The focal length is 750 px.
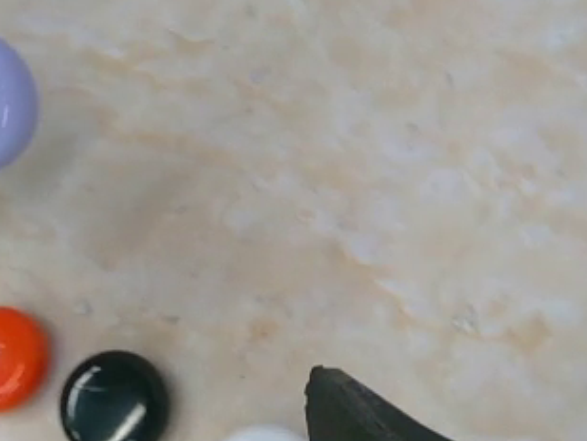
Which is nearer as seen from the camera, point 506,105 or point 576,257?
point 576,257

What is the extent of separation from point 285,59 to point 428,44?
2.72 inches

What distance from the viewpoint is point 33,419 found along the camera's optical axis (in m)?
0.320

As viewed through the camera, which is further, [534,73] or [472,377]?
[534,73]

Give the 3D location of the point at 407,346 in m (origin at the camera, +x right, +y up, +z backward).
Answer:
(0.048, -0.055, -0.331)

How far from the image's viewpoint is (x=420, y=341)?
1.089 ft

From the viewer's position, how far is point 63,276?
1.132 ft

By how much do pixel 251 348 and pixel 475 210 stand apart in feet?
0.390

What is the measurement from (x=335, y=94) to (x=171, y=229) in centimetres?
10.4

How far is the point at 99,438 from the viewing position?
0.977 feet

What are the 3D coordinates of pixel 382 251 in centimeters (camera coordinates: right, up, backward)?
(3.9, -1.5, -34.7)

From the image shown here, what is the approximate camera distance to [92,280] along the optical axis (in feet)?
1.128

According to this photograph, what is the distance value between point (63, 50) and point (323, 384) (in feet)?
1.019

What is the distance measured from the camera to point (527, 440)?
316 millimetres

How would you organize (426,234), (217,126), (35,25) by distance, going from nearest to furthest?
1. (426,234)
2. (217,126)
3. (35,25)

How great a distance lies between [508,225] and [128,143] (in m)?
0.183

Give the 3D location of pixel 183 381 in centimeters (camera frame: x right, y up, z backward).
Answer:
(-4.9, -7.2, -32.6)

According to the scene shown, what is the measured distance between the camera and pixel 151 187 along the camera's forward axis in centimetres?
36.1

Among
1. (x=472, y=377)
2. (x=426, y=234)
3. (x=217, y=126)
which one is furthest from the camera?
(x=217, y=126)

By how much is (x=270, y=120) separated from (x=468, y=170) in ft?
0.311

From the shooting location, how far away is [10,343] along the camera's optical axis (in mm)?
312

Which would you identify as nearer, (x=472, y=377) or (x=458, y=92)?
(x=472, y=377)

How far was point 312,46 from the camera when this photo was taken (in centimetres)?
38.8
